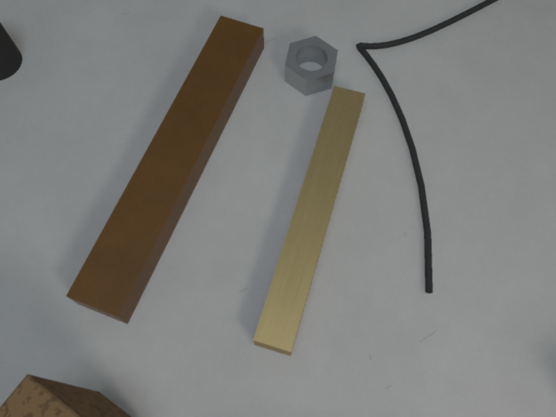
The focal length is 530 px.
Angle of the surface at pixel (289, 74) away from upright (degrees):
1 deg
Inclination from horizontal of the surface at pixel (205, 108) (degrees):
0 deg
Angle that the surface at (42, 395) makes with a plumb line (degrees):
89 deg
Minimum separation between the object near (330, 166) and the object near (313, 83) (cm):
0.8 cm
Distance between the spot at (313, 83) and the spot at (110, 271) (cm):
17.1 cm
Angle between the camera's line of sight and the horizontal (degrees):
67 deg
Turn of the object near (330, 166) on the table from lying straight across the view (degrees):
73 deg
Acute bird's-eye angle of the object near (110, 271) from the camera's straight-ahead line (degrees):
21 deg
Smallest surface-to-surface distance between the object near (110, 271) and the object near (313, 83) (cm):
2.0 cm
